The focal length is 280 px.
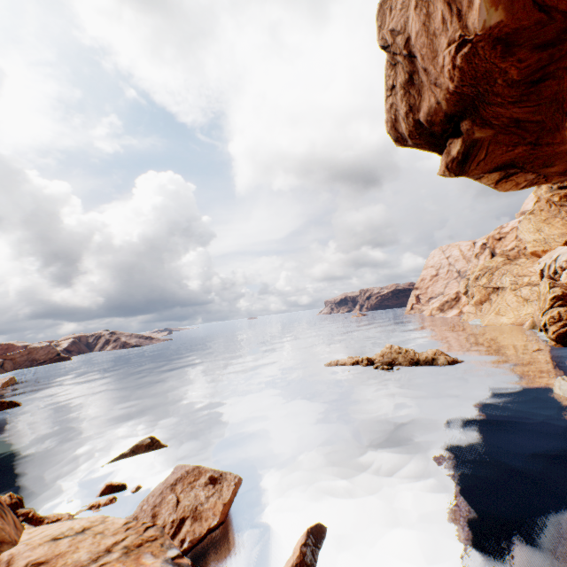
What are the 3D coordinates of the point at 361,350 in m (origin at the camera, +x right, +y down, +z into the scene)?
(14.01, 12.08, 51.22)

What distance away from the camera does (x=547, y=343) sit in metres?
37.6

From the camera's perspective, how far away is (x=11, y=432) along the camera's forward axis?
30344 millimetres

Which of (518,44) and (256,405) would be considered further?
(256,405)

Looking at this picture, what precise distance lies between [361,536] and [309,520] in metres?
2.33

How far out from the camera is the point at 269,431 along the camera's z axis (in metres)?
22.1

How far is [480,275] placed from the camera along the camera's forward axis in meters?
73.8

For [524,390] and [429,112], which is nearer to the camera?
[429,112]

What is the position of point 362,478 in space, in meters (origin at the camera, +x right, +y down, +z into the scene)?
(4.15, 10.23, 14.84)

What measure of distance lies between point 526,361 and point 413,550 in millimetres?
31011

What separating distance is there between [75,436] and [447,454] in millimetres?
31039

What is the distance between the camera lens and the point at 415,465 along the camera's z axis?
15.4 metres

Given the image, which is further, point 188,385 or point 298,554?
point 188,385

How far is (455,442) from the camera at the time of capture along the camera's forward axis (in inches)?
675

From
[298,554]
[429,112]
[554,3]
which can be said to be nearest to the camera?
[298,554]

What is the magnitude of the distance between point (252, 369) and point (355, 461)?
3185 cm

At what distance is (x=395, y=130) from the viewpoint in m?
24.6

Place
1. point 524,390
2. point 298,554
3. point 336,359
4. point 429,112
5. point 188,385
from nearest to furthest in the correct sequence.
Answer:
point 298,554
point 429,112
point 524,390
point 188,385
point 336,359

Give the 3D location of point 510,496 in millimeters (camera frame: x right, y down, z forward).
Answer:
(9876, 9259, 12320)

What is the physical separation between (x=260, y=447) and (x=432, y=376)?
812 inches

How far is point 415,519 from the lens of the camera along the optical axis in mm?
11766

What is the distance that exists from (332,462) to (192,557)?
27.8ft

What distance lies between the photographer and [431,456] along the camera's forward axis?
52.6 feet
